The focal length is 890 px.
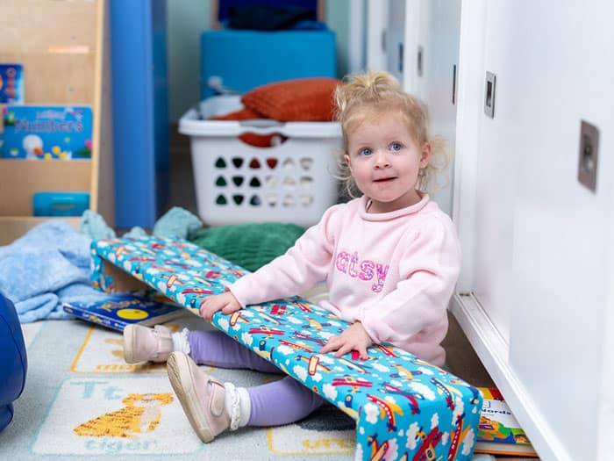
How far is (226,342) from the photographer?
4.92ft

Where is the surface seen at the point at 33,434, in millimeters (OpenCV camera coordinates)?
(-386, 288, 1254)

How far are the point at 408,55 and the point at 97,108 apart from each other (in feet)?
2.53

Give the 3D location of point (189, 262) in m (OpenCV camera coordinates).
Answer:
(-0.23, 0.06, 1.70)

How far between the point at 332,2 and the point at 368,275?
2.33 metres

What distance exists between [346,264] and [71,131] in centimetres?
113

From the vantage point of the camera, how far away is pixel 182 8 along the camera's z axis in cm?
349

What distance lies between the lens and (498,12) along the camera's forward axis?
137 centimetres

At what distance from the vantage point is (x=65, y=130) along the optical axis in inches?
89.0

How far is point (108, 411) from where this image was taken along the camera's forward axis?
1328 mm

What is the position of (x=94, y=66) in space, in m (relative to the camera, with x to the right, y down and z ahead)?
(-0.54, -0.42, 2.26)

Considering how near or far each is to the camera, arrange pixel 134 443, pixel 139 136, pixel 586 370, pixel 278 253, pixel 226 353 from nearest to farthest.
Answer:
pixel 586 370
pixel 134 443
pixel 226 353
pixel 278 253
pixel 139 136

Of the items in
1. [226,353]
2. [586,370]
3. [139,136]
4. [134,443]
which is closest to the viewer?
[586,370]

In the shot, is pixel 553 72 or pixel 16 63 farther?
pixel 16 63

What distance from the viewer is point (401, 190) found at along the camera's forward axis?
1354 millimetres

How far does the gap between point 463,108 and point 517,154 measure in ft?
0.79

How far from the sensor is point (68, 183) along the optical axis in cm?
227

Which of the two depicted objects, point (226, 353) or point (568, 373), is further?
point (226, 353)

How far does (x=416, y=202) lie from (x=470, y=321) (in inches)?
8.6

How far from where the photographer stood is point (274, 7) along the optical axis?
10.7 feet

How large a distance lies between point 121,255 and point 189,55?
2.01 metres

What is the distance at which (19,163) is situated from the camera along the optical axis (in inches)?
89.0

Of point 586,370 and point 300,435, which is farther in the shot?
point 300,435
